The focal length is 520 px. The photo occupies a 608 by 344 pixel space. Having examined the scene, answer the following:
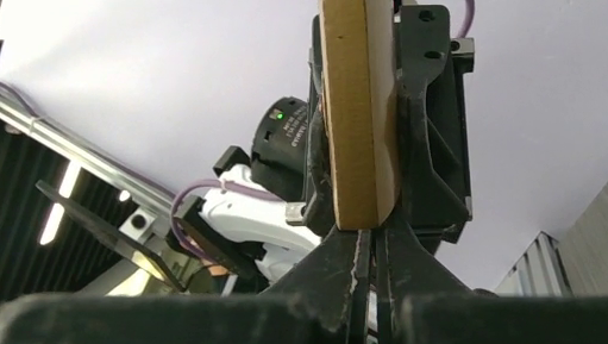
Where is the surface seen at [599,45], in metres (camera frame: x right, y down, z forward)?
(0.403, -0.173, 0.645)

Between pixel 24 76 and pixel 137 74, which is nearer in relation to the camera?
pixel 137 74

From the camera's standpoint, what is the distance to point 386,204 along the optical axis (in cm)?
11.8

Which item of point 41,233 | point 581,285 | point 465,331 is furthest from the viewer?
point 41,233

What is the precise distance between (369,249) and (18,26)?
0.97 meters

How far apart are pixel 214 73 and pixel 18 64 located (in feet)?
1.16

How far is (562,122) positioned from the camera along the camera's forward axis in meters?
0.69

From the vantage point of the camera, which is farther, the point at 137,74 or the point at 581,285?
the point at 137,74

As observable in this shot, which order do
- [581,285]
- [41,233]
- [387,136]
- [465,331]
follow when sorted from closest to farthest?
[465,331] < [387,136] < [581,285] < [41,233]

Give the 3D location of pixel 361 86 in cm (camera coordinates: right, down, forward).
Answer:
(1.3, -1.9, 11.1)

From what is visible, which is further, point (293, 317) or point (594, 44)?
point (594, 44)

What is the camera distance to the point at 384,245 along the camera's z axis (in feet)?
0.34

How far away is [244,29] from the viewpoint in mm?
796

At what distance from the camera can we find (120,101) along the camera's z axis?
904 millimetres

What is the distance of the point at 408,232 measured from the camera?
0.11 meters

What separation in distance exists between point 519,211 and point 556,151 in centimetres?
10.9

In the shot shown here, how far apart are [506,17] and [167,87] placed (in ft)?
1.77

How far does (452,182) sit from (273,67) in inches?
24.94

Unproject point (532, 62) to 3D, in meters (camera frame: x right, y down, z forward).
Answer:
(0.321, -0.154, 0.680)

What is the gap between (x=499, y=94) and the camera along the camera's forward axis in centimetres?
70.9

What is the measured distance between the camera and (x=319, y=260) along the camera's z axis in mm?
97

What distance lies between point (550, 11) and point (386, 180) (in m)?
0.66

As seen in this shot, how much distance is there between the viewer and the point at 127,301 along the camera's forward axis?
37 mm
